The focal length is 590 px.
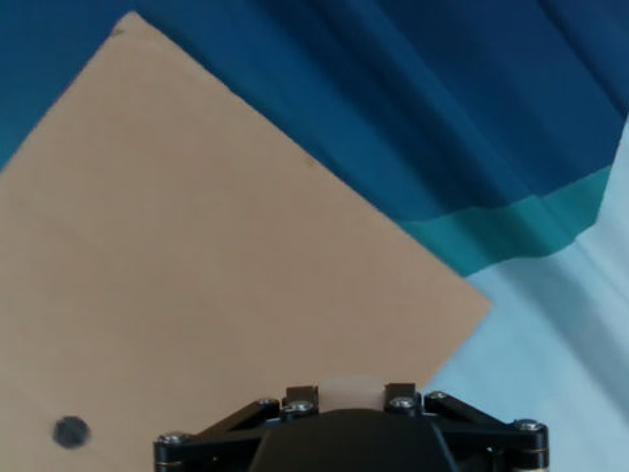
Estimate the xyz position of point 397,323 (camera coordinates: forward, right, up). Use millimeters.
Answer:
(368, 52, -55)

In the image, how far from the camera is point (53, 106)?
1.249ft

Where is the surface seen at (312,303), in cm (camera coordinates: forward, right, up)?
(37.0, -0.1, -4.2)

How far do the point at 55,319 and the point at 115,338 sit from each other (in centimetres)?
3.9

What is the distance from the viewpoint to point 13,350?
37.9 cm

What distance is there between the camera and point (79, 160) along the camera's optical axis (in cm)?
37.8

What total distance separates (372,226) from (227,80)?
5.08 inches

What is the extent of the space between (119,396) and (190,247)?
102mm

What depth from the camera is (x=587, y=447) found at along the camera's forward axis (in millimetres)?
367

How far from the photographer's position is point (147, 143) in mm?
376

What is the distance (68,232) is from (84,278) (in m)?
0.030

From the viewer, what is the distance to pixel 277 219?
1.219 ft

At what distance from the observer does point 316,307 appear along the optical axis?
370mm

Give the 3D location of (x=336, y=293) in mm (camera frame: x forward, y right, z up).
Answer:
(370, 14, -36)

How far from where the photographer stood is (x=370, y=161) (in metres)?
0.373

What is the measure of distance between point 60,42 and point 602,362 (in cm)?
39.5

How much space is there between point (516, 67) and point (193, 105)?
0.205 metres

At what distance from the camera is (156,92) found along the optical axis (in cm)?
37.6

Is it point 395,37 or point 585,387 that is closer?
point 395,37

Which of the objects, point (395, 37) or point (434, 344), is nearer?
point (395, 37)

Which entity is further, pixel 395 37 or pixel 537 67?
pixel 537 67
